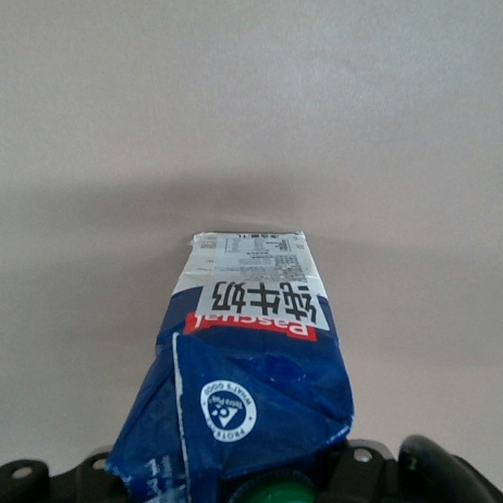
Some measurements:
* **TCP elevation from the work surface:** 144 millimeters
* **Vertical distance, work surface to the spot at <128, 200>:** 0 millimeters
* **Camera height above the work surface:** 282 millimeters
